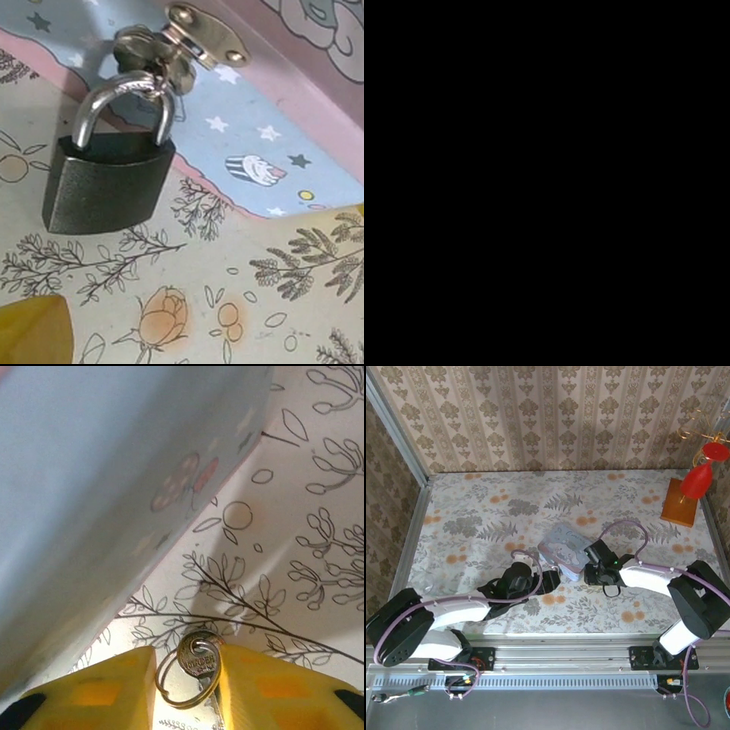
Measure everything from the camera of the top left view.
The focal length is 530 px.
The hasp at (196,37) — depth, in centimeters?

About 12cm.

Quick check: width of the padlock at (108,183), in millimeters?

About 31mm.

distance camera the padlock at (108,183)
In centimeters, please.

About 14cm.

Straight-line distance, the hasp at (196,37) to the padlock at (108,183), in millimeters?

About 46mm.

